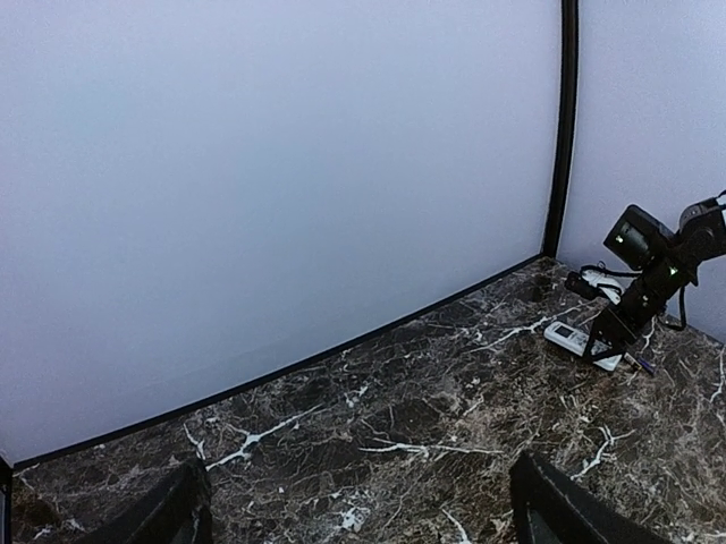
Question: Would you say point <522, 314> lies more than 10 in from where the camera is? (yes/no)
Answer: yes

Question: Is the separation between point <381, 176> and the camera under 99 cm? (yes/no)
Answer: yes

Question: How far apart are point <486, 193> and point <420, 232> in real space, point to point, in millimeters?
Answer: 175 mm

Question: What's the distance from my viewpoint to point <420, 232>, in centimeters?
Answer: 64.3 cm or so.

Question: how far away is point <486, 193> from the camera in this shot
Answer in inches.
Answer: Looks like 27.7 in.

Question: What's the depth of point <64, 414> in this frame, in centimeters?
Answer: Roughly 40.7 cm.

